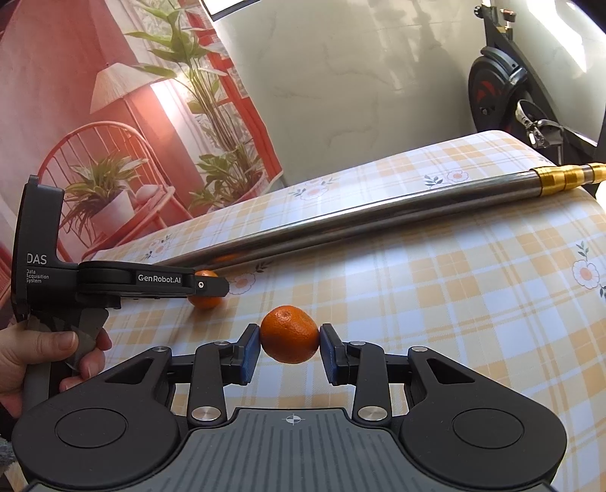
- Which is farther out, pixel (139,342) or pixel (213,106)?
- Pixel (213,106).
- Need depth of pixel (143,160) from the camera. Use inches.
- 29.4 inches.
- What's nearer the camera in this picture, pixel (231,213) or pixel (392,337)?
- Pixel (392,337).
- Pick the nearer of pixel (355,253) and pixel (448,161).
- Pixel (355,253).
